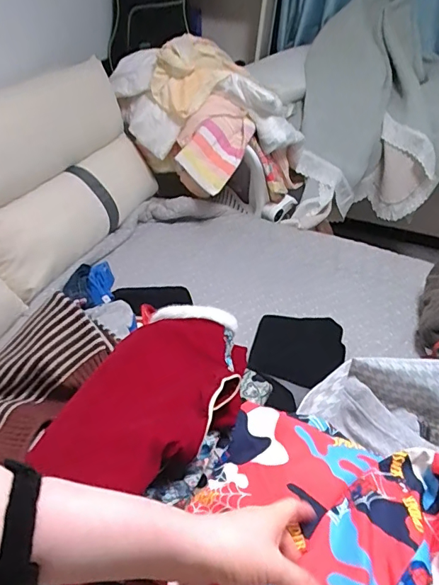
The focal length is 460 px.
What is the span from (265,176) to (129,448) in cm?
147.8

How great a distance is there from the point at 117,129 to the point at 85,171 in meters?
0.255

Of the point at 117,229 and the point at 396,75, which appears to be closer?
the point at 117,229

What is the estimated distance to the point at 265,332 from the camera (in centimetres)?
144.1

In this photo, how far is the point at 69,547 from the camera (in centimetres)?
31.6

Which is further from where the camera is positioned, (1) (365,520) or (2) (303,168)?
(2) (303,168)

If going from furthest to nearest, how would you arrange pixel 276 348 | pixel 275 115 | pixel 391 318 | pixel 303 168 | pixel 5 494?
pixel 303 168 → pixel 275 115 → pixel 391 318 → pixel 276 348 → pixel 5 494

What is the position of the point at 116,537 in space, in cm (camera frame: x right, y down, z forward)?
(-7.3, 17.4, 32.6)

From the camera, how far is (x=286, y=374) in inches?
52.37

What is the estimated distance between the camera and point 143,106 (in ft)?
5.949

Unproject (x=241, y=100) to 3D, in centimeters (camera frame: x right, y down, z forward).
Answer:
(8.4, -72.2, 173.5)

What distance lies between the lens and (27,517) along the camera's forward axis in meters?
0.315

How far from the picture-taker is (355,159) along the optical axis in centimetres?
208.2

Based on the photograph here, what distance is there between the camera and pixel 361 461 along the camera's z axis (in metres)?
0.518

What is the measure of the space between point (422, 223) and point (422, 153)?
0.525m

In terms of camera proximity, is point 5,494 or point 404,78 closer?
point 5,494

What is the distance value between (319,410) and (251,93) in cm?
138.2

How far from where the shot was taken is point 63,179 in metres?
1.588

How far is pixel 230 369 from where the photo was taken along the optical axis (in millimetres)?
678

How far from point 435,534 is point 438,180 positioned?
1.919m

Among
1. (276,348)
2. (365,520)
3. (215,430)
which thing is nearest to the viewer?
(365,520)

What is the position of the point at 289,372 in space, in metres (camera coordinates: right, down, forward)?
(0.202, 0.233, 1.332)

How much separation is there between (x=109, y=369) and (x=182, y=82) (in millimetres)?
1322
